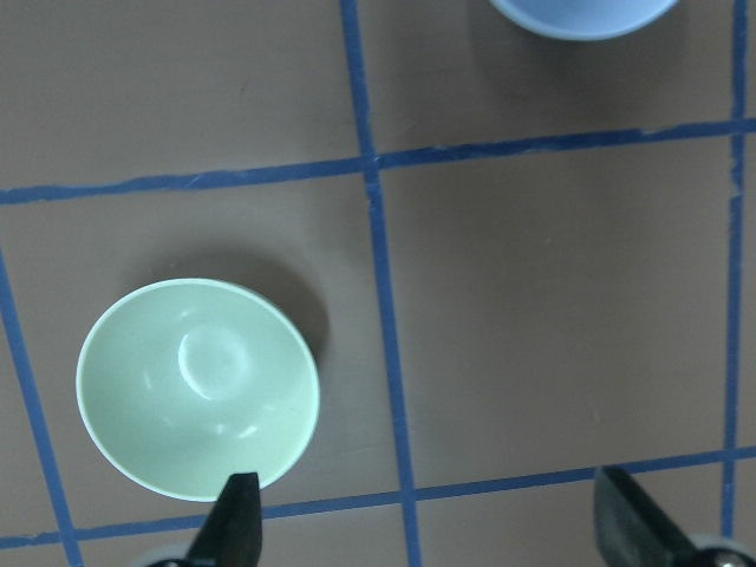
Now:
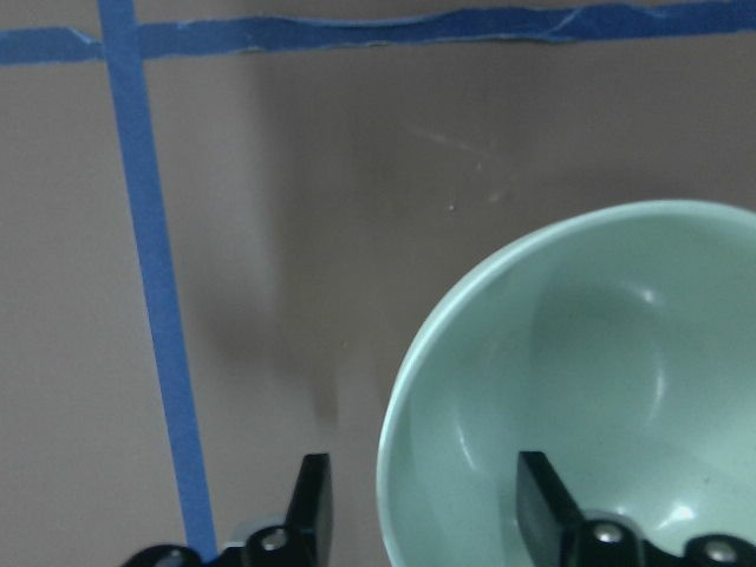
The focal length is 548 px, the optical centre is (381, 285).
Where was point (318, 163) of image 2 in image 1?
[81, 251]
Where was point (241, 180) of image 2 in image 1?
[44, 260]
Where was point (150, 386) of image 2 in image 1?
[8, 362]
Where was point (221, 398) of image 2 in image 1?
[44, 367]
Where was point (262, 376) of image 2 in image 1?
[64, 356]
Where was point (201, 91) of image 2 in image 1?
[20, 220]
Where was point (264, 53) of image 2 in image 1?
[49, 201]
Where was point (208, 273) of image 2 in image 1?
[32, 305]
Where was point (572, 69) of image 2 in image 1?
[203, 202]
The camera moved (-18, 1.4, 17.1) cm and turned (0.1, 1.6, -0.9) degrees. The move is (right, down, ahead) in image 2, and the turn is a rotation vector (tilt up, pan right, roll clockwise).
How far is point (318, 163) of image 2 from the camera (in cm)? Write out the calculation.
In image 1: (81, 251)
Lens distortion: small
With the camera's turn undone = (81, 251) rotated by (-0.1, -1.6, 0.9) degrees = (61, 247)
Parallax in x = 61 - 318 = -257 px
Pixels from centre = 61 - 381 = -320 px
Depth = (focal length * move right - pixels from centre * move ahead) / parallax = (548 * (-18) - (-320) * 17.1) / (-257) = (-9864 - (-5472)) / (-257) = -4392 / (-257) = 17.1 cm
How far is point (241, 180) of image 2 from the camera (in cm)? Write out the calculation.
In image 1: (44, 260)
Lens distortion: small
With the camera's turn undone = (44, 260) rotated by (-0.1, -1.6, 0.9) degrees = (23, 255)
Parallax in x = 23 - 241 = -218 px
Pixels from centre = 23 - 381 = -358 px
Depth = (focal length * move right - pixels from centre * move ahead) / parallax = (548 * (-18) - (-358) * 17.1) / (-218) = (-9864 - (-6121.8)) / (-218) = -3742.2 / (-218) = 17.2 cm
